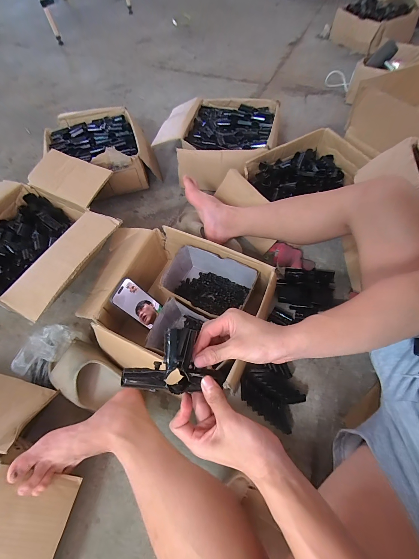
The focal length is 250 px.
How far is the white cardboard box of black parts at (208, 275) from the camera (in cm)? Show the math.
Edges: (171, 261), (247, 301)
True size across the line of sight ≈ 22.0 cm
Size in the image = √((247 − 171)² + (301 − 261)²) = 86 px
Distance = focal length × true size / size in the image = 250 × 22.0 / 86 = 64.0 cm
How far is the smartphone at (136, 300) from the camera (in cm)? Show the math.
Edges: (117, 288), (156, 317)
True size across the line of sight ≈ 11.7 cm
Size in the image = √((156 − 117)² + (317 − 288)²) = 49 px
Distance = focal length × true size / size in the image = 250 × 11.7 / 49 = 59.7 cm
